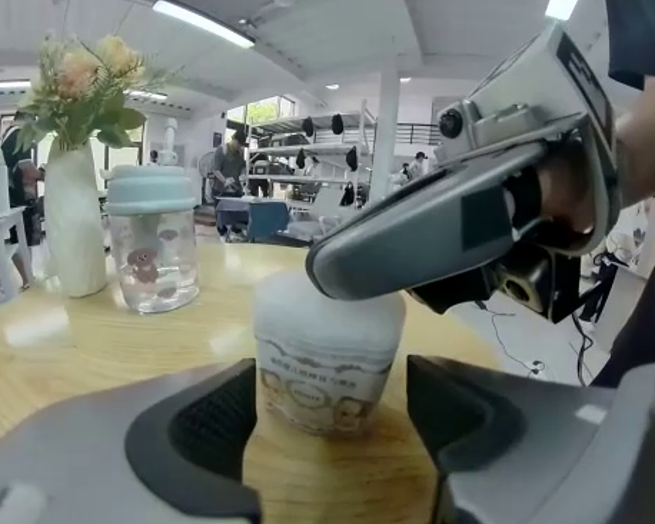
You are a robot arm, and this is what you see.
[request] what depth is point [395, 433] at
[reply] About 4.3 inches
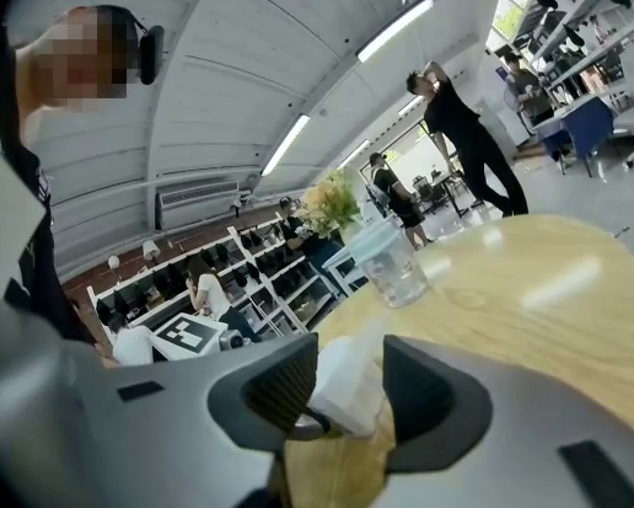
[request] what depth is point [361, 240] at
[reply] About 11.7 inches
